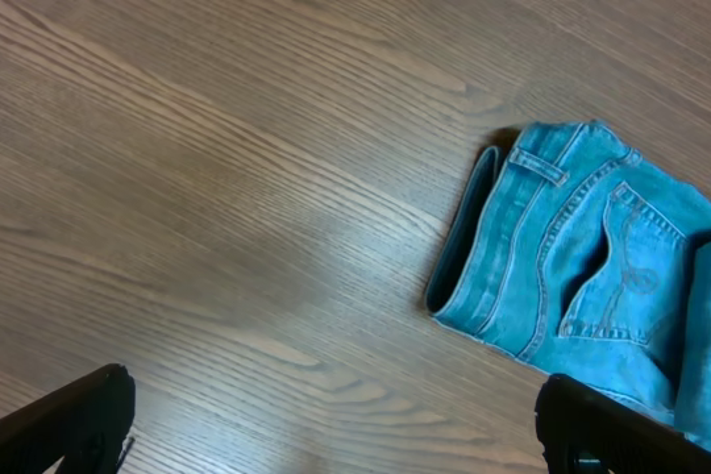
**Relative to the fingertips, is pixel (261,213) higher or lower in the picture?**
higher

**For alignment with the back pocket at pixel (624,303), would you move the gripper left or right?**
right

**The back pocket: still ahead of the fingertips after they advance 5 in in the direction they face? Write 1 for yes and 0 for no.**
1

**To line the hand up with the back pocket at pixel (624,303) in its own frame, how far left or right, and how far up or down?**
10.1 in right, then 5.8 in down

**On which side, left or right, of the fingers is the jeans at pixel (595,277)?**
right

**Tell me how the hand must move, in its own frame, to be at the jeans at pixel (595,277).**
8.8 in right, then 4.8 in down, then 9.7 in forward

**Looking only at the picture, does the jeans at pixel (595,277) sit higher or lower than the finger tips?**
higher

